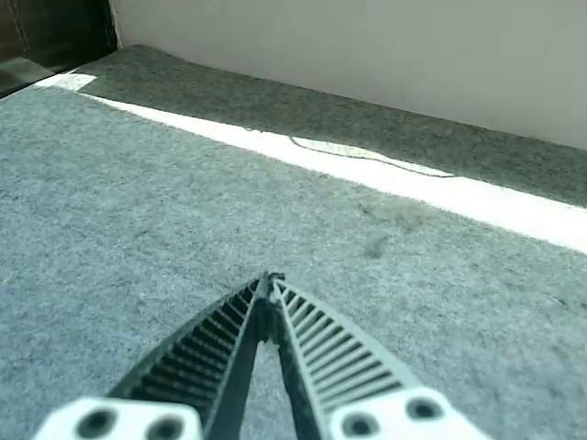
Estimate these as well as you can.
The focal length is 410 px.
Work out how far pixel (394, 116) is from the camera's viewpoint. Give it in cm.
43.8cm, roughly.
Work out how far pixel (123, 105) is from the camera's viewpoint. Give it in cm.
43.4cm, roughly.
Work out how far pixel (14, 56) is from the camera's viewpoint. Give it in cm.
50.6cm, roughly.
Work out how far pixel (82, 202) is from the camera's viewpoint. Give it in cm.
31.6cm, roughly.
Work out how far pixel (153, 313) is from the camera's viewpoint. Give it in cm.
24.4cm, roughly.
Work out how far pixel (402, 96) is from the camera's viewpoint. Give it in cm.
44.7cm, roughly.
